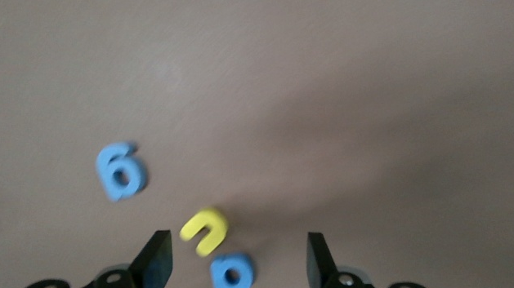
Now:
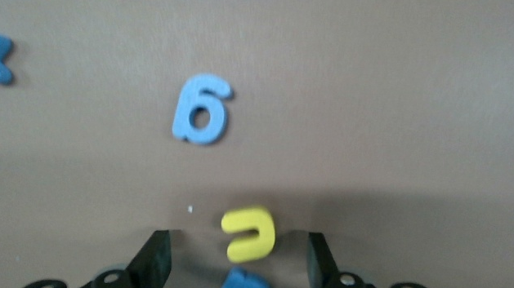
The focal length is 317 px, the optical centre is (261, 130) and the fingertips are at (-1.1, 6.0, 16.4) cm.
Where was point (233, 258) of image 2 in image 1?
[203, 252]
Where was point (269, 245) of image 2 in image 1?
[222, 234]
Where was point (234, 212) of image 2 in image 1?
[186, 224]
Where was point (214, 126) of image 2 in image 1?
[134, 177]
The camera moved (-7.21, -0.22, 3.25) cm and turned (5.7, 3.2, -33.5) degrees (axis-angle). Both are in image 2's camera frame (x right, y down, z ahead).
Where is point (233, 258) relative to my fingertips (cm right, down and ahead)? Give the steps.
In image 1: (203, 252)
Lens distortion: small
Without the rotation = (203, 252) rotated by (-5.7, -3.2, 33.5) degrees = (112, 229)
Disparity in x = 112 - 233 = -121 px
Pixels from centre = 112 - 261 = -149 px
Depth = (focal length * move right - pixels from centre * move ahead) / disparity = (317 * (-7.21) - (-149) * 3.25) / (-121) = (-2285.57 - (-484.25)) / (-121) = -1801.32 / (-121) = 14.9 cm
Right of the camera = (x - centre x) * depth / focal length = (233 - 261) * 14.9 / 317 = -1.3 cm
Down from the camera = (y - centre y) * depth / focal length = (258 - 130) * 14.9 / 317 = 6.0 cm
Offset = (right, down, depth) - fingertips = (-1.3, 6.0, 14.9) - (-1.1, 6.0, 16.4) = (-0.2, 0.0, -1.5) cm
Between the fingers? yes
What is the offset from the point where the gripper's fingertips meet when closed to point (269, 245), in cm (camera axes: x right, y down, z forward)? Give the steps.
In image 1: (222, 234)
Lens distortion: small
Without the rotation = (222, 234) rotated by (-5.7, -3.2, 33.5) degrees = (140, 224)
Disparity in x = 140 - 269 = -129 px
Pixels from centre = 140 - 261 = -121 px
Depth = (focal length * move right - pixels from centre * move ahead) / disparity = (317 * (-7.21) - (-121) * 3.25) / (-129) = (-2285.57 - (-393.25)) / (-129) = -1892.32 / (-129) = 14.7 cm
Right of the camera = (x - centre x) * depth / focal length = (269 - 261) * 14.7 / 317 = 0.4 cm
Down from the camera = (y - centre y) * depth / focal length = (245 - 130) * 14.7 / 317 = 5.3 cm
Offset = (right, down, depth) - fingertips = (0.4, 5.3, 14.7) - (-1.1, 6.0, 16.4) = (1.5, -0.7, -1.7) cm
Between the fingers? yes
